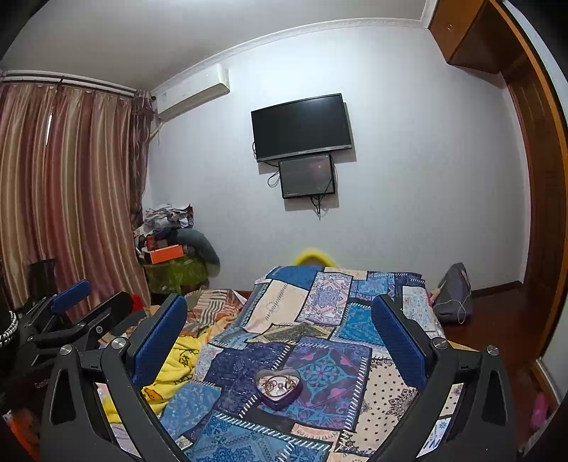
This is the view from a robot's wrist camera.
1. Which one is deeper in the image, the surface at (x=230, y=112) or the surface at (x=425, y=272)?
surface at (x=230, y=112)
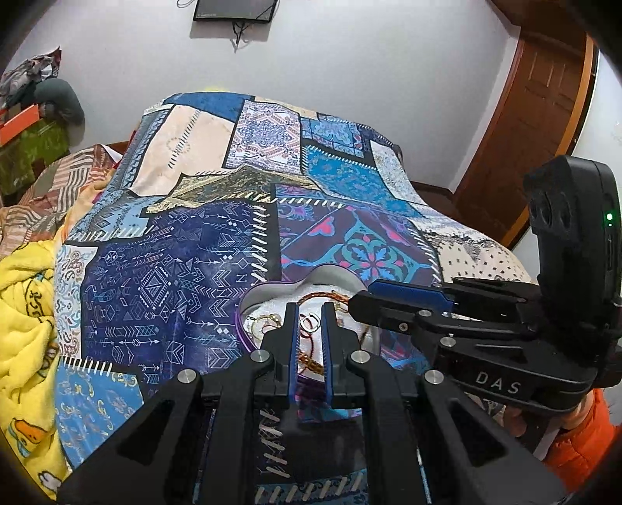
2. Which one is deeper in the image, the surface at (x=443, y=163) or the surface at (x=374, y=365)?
surface at (x=443, y=163)
